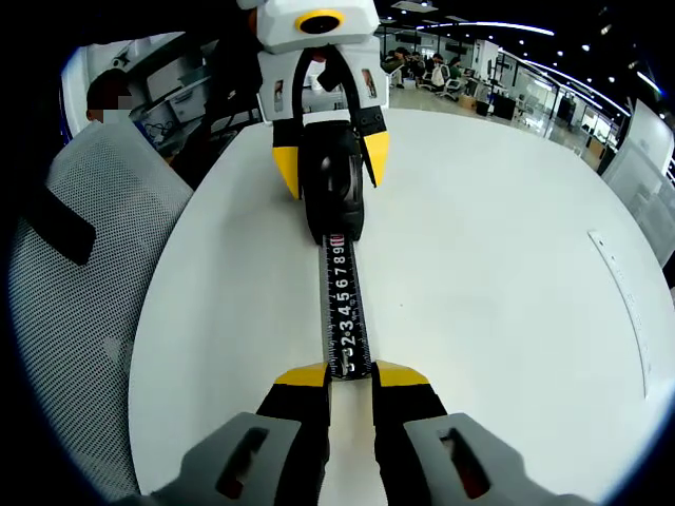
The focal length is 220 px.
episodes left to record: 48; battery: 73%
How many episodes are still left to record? There are 48 episodes left to record.
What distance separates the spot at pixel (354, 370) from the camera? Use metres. About 0.112 m.
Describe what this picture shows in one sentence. Two grippers with yellow and black fingers hold a tape measure stretched between them over a white table, with an office in the background.
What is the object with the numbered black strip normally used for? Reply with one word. Measuring
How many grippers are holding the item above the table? Two grippers
